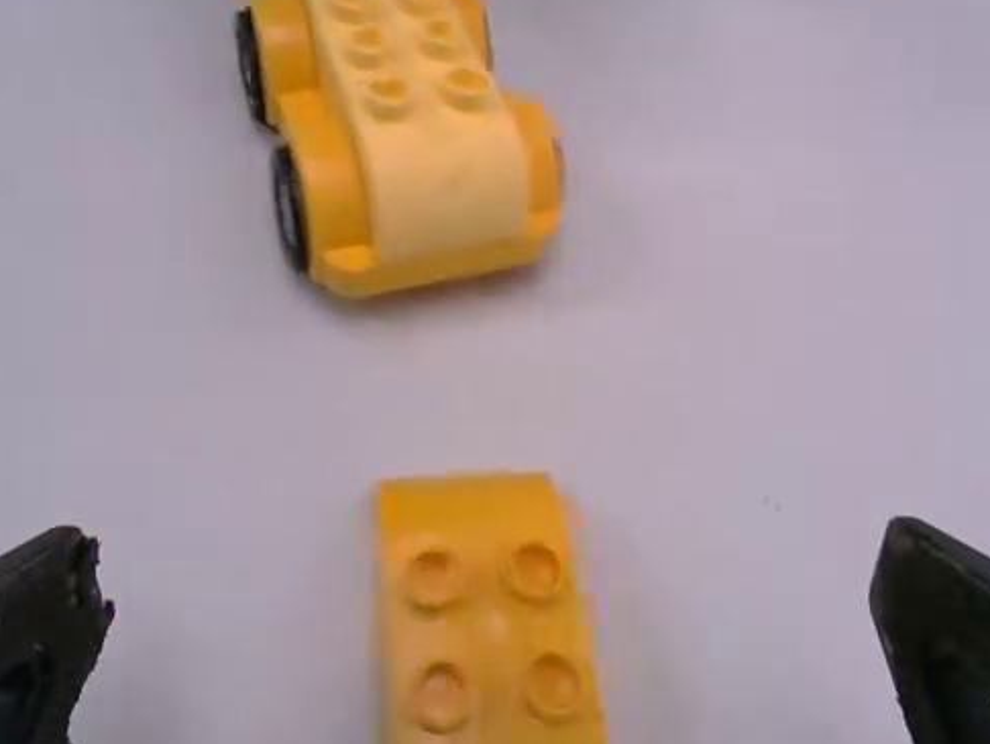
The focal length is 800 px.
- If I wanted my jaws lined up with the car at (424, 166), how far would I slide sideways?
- Left: 1.2 centimeters
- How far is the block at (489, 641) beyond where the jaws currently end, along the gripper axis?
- 1.5 centimeters
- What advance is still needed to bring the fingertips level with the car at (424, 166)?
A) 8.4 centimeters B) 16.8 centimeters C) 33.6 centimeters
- A)
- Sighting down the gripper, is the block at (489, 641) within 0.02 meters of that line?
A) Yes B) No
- B)
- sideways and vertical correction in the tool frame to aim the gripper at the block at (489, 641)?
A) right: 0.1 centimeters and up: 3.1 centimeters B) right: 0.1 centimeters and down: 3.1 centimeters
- B)
